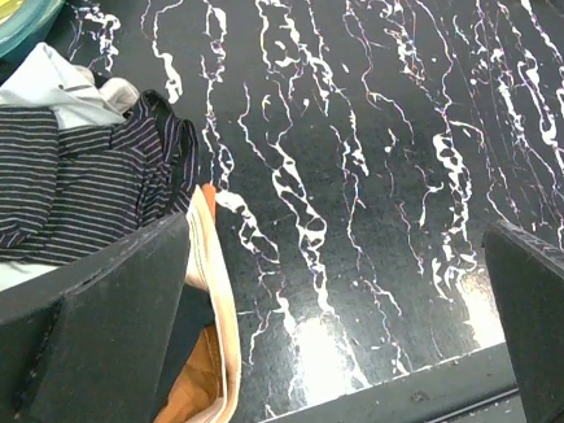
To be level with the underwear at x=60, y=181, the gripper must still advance 13 cm.
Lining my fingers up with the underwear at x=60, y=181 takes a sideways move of 20 cm left.
